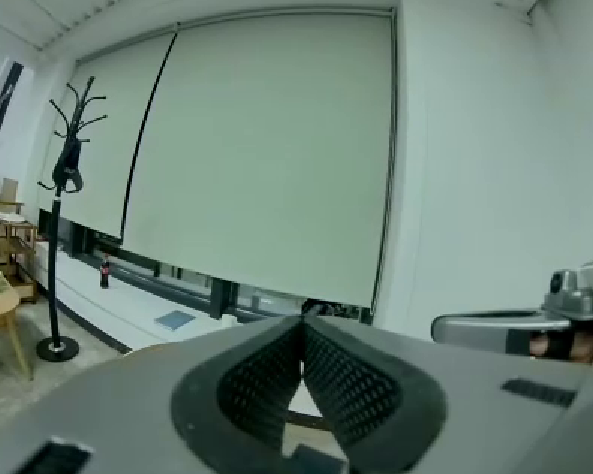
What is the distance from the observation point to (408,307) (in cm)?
94.0

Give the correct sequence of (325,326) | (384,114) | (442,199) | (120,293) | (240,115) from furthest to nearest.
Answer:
1. (120,293)
2. (240,115)
3. (384,114)
4. (442,199)
5. (325,326)

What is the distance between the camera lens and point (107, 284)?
1384mm

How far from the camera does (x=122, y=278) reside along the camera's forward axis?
1617 mm

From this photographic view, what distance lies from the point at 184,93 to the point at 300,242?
1336 mm

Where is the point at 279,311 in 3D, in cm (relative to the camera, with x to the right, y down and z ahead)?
(-12.1, 52.7, 157.1)

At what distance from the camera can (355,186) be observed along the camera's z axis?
3.779 feet

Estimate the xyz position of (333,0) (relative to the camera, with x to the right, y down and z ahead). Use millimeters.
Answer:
(248, -1610, 1047)

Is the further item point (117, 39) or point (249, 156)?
point (117, 39)

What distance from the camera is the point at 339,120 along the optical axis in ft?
3.773

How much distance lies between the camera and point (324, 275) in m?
1.194

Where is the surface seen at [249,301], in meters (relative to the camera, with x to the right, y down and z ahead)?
(-0.350, 0.484, 1.667)

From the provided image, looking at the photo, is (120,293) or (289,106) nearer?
(289,106)

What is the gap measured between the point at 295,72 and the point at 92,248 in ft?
8.141

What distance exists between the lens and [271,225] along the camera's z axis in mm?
1236

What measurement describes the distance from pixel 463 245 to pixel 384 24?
4.877 ft

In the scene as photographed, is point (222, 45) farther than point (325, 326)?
Yes

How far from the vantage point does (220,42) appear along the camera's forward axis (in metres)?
1.270

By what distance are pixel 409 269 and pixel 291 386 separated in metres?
0.977

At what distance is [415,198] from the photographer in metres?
0.918

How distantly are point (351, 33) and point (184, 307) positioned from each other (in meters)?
2.150

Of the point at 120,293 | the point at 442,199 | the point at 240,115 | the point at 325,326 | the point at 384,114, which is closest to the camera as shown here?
the point at 325,326

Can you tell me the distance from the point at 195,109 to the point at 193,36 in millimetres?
759
